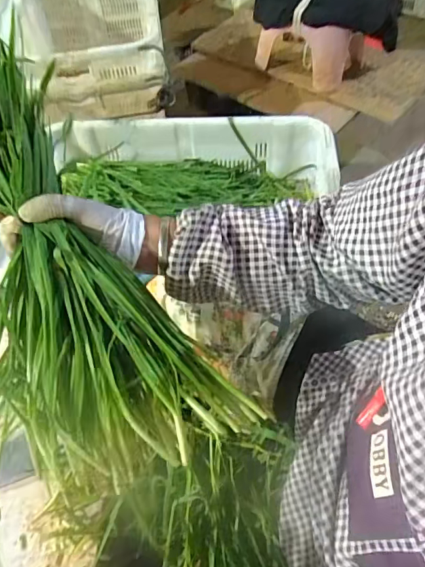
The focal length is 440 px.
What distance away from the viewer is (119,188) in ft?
3.23

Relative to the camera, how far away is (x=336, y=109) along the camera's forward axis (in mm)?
1364

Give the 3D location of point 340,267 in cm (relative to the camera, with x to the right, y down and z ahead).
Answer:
(12.5, -1.5, 42.6)

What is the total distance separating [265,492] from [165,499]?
0.16 meters

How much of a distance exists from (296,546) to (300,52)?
145.9cm

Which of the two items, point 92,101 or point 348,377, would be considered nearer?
point 348,377

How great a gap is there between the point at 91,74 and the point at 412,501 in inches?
46.26

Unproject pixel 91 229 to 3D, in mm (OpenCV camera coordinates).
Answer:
(-124, -55, 454)

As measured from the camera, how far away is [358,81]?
1381 mm

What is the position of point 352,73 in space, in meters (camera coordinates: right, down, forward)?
(0.474, -0.709, 1.516)

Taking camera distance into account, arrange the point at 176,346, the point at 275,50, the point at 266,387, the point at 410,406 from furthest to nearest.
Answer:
1. the point at 275,50
2. the point at 266,387
3. the point at 176,346
4. the point at 410,406

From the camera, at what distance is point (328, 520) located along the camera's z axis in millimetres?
414

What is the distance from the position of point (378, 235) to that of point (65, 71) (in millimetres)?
1036

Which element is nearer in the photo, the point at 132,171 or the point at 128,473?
the point at 128,473

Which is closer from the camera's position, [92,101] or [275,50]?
[92,101]

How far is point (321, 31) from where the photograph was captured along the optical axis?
1306 mm

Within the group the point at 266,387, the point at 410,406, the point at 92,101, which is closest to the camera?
the point at 410,406

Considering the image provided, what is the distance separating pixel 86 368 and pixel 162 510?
0.34 m

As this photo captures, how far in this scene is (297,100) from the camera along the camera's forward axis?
142.9cm

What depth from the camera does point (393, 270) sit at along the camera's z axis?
0.35 metres

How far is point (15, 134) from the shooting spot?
431mm

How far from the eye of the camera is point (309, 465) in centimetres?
52.9

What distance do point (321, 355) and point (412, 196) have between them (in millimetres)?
283
